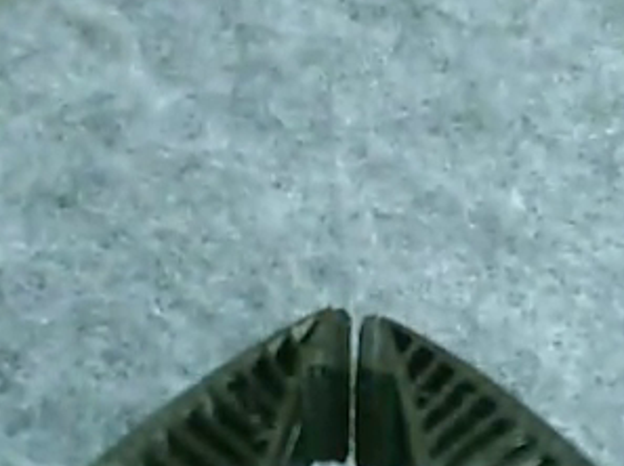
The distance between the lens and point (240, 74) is 6 inches.
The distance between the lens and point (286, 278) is 6 inches.
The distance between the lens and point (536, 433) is 4 inches.
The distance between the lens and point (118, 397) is 6 inches.
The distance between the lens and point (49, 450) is 6 inches.
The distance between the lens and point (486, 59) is 7 inches.
